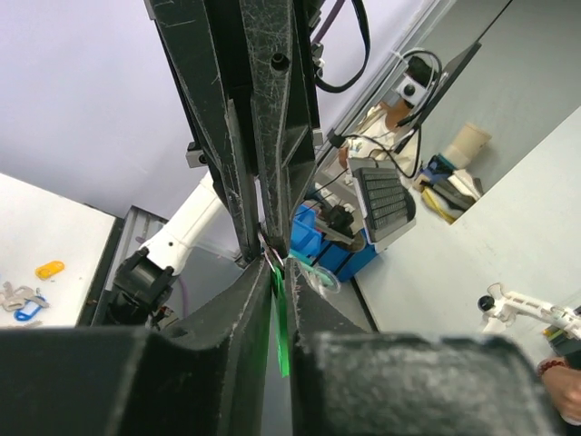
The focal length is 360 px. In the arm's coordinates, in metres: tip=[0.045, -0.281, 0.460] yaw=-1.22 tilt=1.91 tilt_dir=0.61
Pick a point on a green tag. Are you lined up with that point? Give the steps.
Green tag: at (277, 276)
Going straight down, the gripper lands at: (276, 263)
Error right in the image ≈ 0.001 m
Error up in the image ≈ -0.009 m
Image right, in the arm's axes = (cos(yaw), sin(yaw)) = (cos(-1.22), sin(-1.22)) = (0.344, -0.939)
Image up, in the arm's axes = (-sin(yaw), cos(yaw)) = (0.939, 0.344)
Move = error right · image right + error up · image up = 0.001 · (0.344, -0.939) + (-0.009) · (0.939, 0.344) = (-0.008, -0.004) m
Goal = tip + move = (0.045, -0.281) + (-0.008, -0.004) = (0.037, -0.285) m
Distance to move = √((-0.008)² + (-0.004)²) = 0.009 m
Lined up (within 0.02 m)? 0.009 < 0.02, so yes
